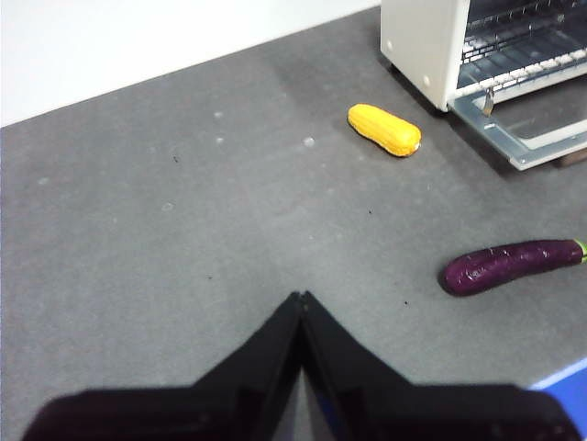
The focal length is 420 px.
To reach the eggplant seen at x=509, y=264, the hand has to go right.
Along the gripper's pointing direction, the eggplant seen at x=509, y=264 lies ahead of the fingertips by 27.5 centimetres.
